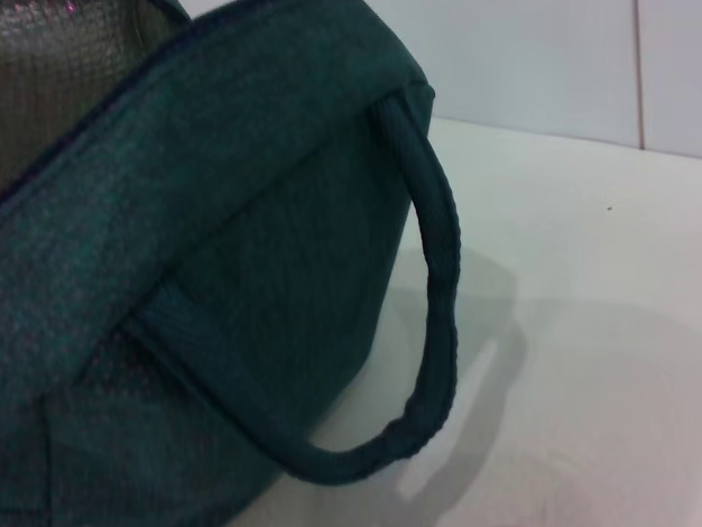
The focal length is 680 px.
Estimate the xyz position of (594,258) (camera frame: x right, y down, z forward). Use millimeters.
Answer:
(131, -3, 365)

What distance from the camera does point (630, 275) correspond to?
1.134 feet

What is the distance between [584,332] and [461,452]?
0.288 ft

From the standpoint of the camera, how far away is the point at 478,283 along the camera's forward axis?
37.5cm

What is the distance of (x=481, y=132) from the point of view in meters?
0.515

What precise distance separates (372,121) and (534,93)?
0.295 meters

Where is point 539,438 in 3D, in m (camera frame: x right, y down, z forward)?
(0.077, 0.072, 0.278)

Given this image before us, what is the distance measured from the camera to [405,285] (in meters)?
0.398

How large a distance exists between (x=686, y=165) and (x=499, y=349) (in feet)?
0.588

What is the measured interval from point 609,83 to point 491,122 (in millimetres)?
106

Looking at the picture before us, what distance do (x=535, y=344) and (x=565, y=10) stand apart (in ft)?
0.705

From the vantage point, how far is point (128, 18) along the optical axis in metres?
0.274

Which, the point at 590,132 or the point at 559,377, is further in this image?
the point at 590,132

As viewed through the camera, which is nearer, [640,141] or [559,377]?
[559,377]

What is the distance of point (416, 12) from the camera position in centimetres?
49.8

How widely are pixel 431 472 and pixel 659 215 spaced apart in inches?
8.00

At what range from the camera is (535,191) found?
1.423 feet

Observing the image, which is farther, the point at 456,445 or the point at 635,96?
the point at 635,96

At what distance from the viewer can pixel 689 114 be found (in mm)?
393

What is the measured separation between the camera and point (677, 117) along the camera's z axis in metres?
0.399

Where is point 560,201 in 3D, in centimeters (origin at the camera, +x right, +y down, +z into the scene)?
(12.8, -3.8, 41.7)
